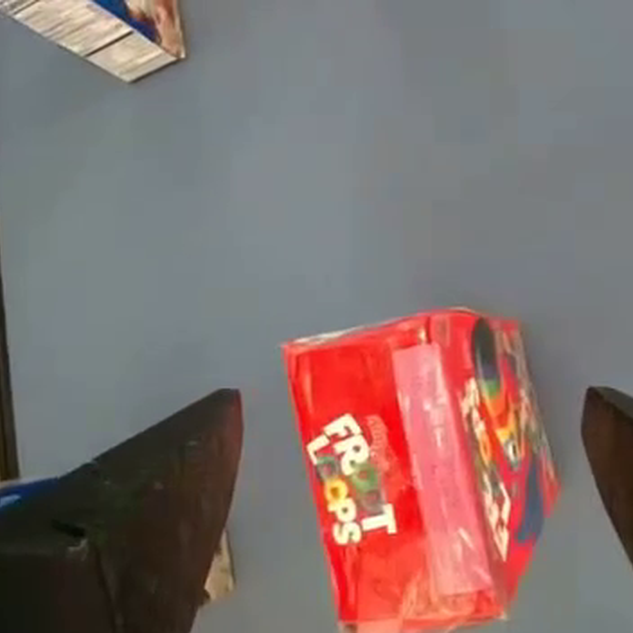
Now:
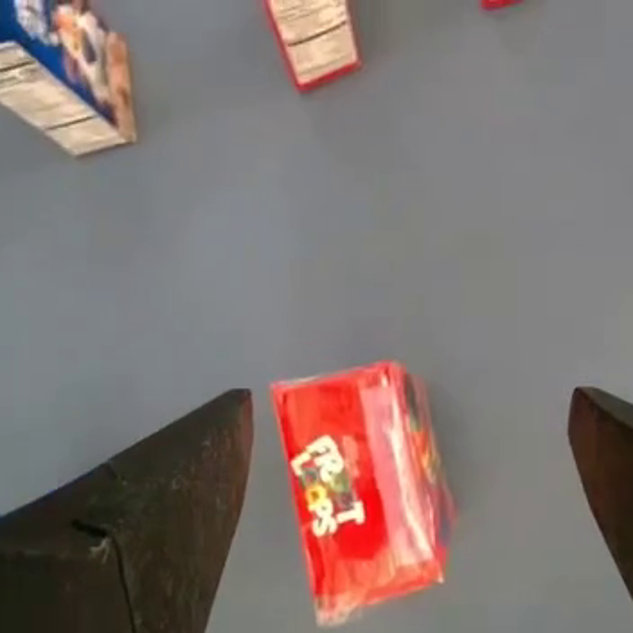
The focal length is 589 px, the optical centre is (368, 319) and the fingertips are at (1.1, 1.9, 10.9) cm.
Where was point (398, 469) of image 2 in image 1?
[440, 460]
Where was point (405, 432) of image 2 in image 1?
[457, 405]
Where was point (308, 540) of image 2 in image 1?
[329, 548]
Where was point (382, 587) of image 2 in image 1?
[422, 618]
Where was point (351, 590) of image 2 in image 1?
[382, 618]
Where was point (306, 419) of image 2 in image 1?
[324, 392]
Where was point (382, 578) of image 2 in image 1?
[421, 606]
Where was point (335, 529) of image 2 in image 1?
[359, 538]
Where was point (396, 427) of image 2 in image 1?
[440, 401]
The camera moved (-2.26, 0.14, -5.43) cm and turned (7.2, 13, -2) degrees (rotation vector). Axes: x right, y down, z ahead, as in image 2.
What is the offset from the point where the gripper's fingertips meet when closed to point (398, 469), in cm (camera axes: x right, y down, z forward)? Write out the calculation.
In image 1: (440, 460)
Lens distortion: small
With the camera's turn undone = (440, 460) rotated by (-7.2, -13, 2) degrees = (299, 541)
Shift in x = 299 - 398 = -99 px
Pixels from centre = 299 - 368 = -69 px
Depth = (focal length * move right - pixels from centre * move ahead) / shift = (589 * (-2.26) - (-69) * (-5.43)) / (-99) = (-1331.14 - 374.67) / (-99) = -1705.81 / (-99) = 17.2 cm
Right of the camera = (x - centre x) * depth / focal length = (398 - 368) * 17.2 / 589 = 0.9 cm
Down from the camera = (y - centre y) * depth / focal length = (469 - 319) * 17.2 / 589 = 4.4 cm
From the fingertips = (right, down, depth) - fingertips = (0.9, 4.4, 17.2) - (1.1, 1.9, 10.9) = (-0.2, 2.5, 6.3) cm
Would the fingertips close on that exact spot? no
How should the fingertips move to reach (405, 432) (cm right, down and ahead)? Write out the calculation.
In image 1: (457, 405)
Lens distortion: small
With the camera's turn undone = (457, 405) rotated by (-7.2, -13, 2) degrees = (319, 483)
Shift in x = 319 - 405 = -86 px
Pixels from centre = 319 - 368 = -49 px
Depth = (focal length * move right - pixels from centre * move ahead) / shift = (589 * (-2.26) - (-49) * (-5.43)) / (-86) = (-1331.14 - 266.07) / (-86) = -1597.21 / (-86) = 18.6 cm
Right of the camera = (x - centre x) * depth / focal length = (405 - 368) * 18.6 / 589 = 1.2 cm
Down from the camera = (y - centre y) * depth / focal length = (432 - 319) * 18.6 / 589 = 3.6 cm
From the fingertips = (right, down, depth) - fingertips = (1.2, 3.6, 18.6) - (1.1, 1.9, 10.9) = (0.1, 1.7, 7.7) cm
Would the fingertips close on that exact spot? no
